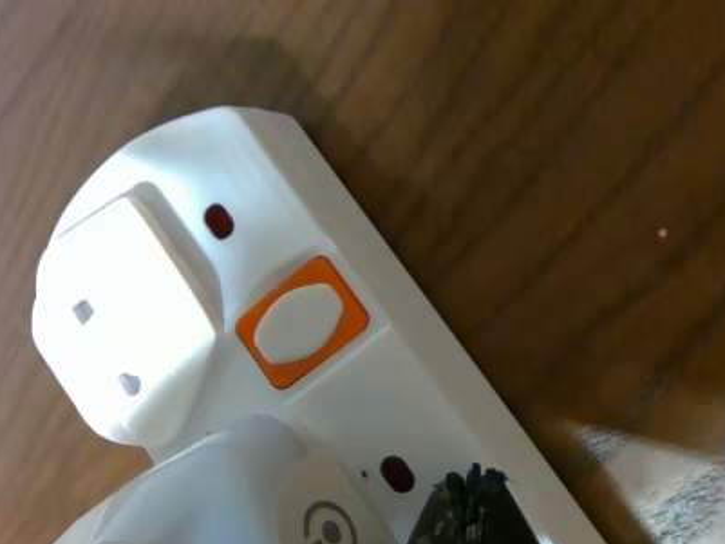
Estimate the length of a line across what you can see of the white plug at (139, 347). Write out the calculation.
Physical size ≈ 4.6 cm
Edges: (63, 233), (186, 418)
Size in pixels = √((186 − 63)² + (418 − 233)²) = 222 px
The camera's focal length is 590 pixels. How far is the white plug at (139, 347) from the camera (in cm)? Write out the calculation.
Distance from the camera = focal length × physical size / size in pixels = 590 × 4.6 / 222 = 12.2 cm
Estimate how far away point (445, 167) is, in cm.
11.3
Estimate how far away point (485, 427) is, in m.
0.106
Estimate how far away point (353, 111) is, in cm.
11.9
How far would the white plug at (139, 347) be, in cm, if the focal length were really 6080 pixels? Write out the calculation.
Distance from the camera = focal length × physical size / size in pixels = 6080 × 4.6 / 222 = 126.0 cm
